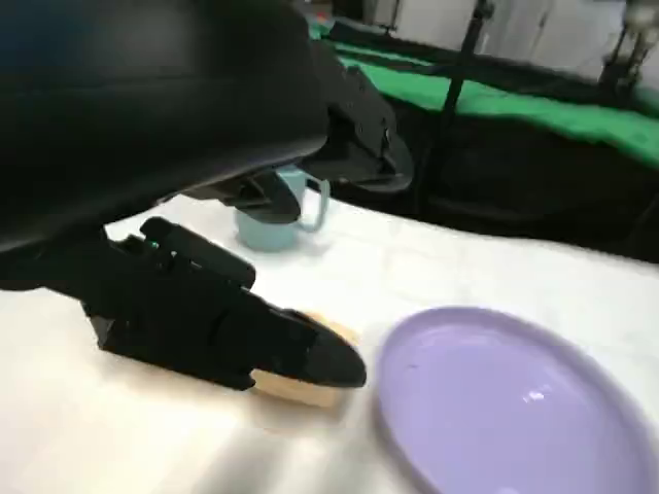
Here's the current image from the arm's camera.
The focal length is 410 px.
As for the mug at pixel (268, 237) and the plate at pixel (515, 413), the farther away is the mug.
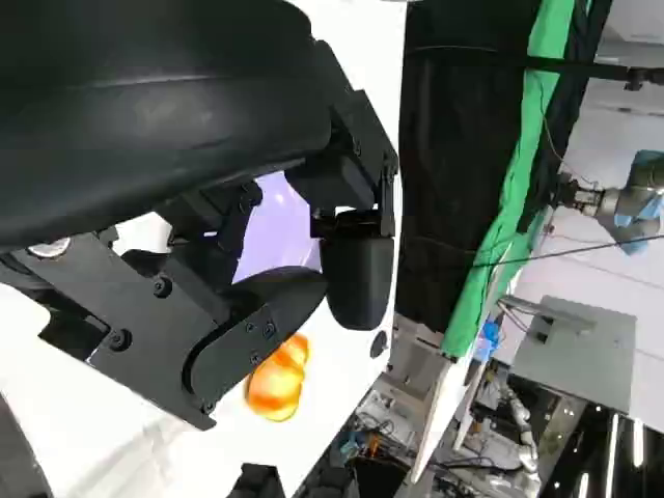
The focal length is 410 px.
As for the spot at (505, 402) and the plate at pixel (275, 223), the farther away is the spot at (505, 402).
